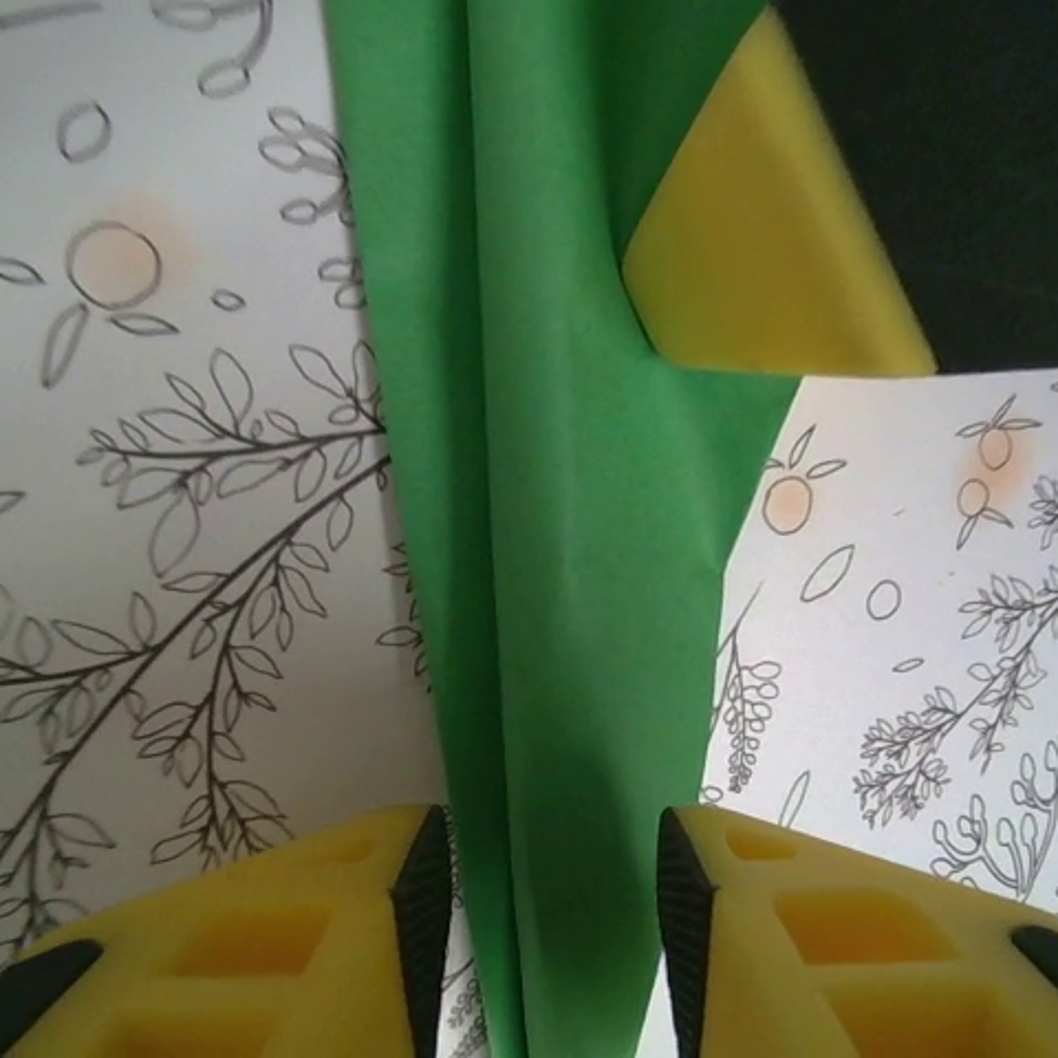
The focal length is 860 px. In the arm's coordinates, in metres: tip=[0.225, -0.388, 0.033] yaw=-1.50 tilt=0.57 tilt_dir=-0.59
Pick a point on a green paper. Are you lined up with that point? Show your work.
Green paper: pixel (514, 131)
Spot straight below the gripper: (516, 809)
Gap right in the picture ≈ 0.000 m
Gap up in the picture ≈ 0.081 m
Picture right, in the arm's axes = (cos(yaw), sin(yaw)) = (cos(-1.50), sin(-1.50)) = (0.071, -0.997)
Picture up, in the arm's axes = (-sin(yaw), cos(yaw)) = (0.997, 0.071)
Move = gap right × picture right + gap up × picture up = 0.000 × (0.071, -0.997) + 0.081 × (0.997, 0.071) = (0.081, 0.006) m
New position = tip + move = (0.225, -0.388) + (0.081, 0.006) = (0.306, -0.382) m
Distance to move = √(0.081² + 0.006²) = 0.081 m
Lined up (within 0.02 m)? 0.081 ≥ 0.02, so no
